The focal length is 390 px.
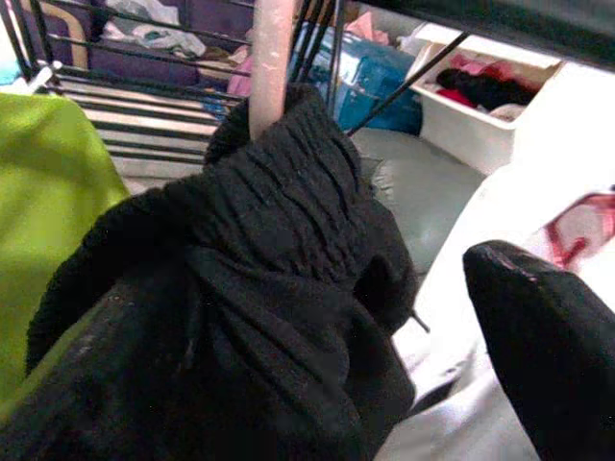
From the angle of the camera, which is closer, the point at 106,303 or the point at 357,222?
the point at 106,303

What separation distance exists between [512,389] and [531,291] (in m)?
0.024

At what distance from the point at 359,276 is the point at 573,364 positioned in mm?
47

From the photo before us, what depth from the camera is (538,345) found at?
7.2 cm

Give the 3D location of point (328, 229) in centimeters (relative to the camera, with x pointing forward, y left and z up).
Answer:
(8.8, -0.5, -0.1)

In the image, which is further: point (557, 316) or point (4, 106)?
point (4, 106)

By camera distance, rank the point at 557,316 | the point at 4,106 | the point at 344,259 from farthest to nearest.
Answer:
the point at 4,106 → the point at 344,259 → the point at 557,316

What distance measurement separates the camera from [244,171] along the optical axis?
76 mm

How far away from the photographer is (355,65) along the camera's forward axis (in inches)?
34.88

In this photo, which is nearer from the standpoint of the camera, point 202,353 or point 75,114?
point 202,353

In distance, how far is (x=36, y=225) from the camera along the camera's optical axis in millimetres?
217

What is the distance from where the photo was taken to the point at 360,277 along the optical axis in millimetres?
103

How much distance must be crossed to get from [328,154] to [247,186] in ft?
0.073

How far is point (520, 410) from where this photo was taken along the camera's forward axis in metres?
0.080

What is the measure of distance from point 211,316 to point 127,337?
18 millimetres

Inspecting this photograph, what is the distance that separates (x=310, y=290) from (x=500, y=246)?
4.7 centimetres

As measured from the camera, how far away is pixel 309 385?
7.9 centimetres

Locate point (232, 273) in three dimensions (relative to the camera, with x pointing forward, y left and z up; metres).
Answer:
(0.077, 0.015, -0.009)

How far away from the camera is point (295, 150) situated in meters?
0.084

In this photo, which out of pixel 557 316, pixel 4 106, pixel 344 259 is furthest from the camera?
pixel 4 106

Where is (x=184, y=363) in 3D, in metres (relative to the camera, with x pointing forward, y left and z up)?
(0.075, 0.024, -0.027)

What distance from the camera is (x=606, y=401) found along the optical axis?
5.9cm
